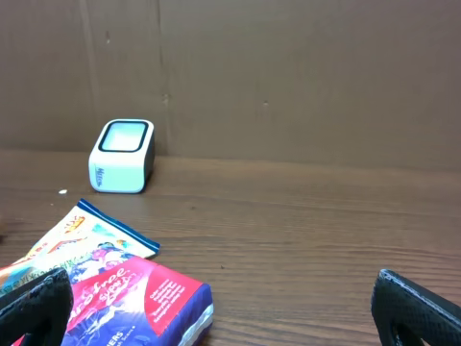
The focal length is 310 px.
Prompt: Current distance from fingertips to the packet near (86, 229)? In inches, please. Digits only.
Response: 11.8

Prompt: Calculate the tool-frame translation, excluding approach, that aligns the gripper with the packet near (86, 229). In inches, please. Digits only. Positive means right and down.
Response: -6.0, 5.3

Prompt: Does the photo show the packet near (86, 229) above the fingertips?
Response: yes

